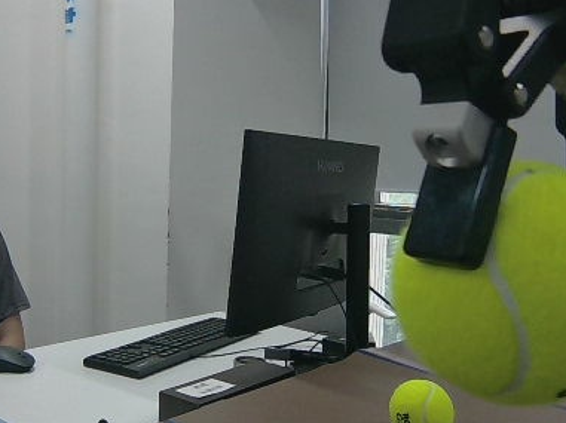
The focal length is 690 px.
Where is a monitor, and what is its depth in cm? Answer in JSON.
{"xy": [308, 189], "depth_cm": 117.8}
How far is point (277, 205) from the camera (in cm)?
109.8
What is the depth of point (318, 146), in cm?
119.7
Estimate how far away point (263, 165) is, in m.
1.059
